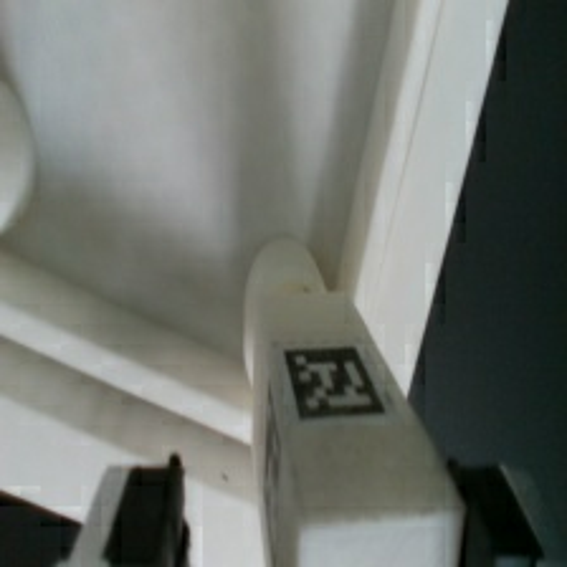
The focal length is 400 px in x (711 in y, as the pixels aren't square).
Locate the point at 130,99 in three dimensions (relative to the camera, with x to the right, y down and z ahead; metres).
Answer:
(-0.058, -0.037, 0.148)

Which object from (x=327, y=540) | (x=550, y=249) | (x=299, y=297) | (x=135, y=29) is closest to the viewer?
(x=327, y=540)

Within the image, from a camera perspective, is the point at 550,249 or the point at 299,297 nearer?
the point at 299,297

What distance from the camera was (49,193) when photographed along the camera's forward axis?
0.151 metres

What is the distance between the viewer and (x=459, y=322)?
177 mm

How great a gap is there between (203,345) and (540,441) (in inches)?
6.25

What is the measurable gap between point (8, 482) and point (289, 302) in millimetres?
103

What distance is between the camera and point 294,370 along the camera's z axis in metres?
0.083

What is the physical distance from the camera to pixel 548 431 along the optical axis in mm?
189

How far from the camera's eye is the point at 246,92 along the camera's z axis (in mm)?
152

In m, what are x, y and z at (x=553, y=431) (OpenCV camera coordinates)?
(0.126, 0.041, 0.189)

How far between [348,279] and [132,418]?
83 millimetres

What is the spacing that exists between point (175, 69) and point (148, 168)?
24 millimetres

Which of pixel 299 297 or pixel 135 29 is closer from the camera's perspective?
pixel 299 297

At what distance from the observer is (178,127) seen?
0.497 feet

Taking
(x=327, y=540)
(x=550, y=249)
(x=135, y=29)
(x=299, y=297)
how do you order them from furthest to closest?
(x=550, y=249) > (x=135, y=29) > (x=299, y=297) > (x=327, y=540)

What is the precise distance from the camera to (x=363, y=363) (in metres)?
0.086

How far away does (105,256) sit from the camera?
0.155 metres

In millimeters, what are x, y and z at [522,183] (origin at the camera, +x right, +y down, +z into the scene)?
(99, -23, 170)

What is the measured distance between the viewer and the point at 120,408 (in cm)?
14.3

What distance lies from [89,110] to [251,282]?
6.9 centimetres

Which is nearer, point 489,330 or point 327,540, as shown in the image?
point 327,540

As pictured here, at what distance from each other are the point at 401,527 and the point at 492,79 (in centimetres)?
13.5
